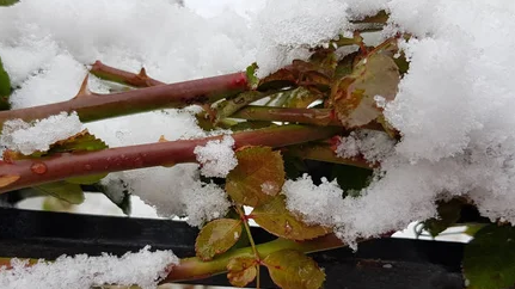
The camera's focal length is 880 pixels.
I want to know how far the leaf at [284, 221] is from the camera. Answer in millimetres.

362 mm, roughly.

